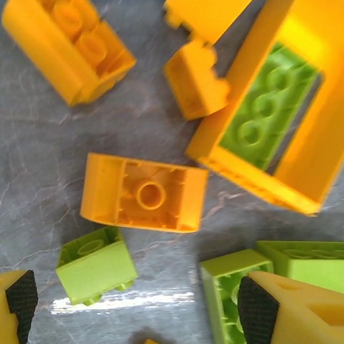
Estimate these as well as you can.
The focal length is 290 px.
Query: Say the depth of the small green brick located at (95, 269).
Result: About 5.0 inches.
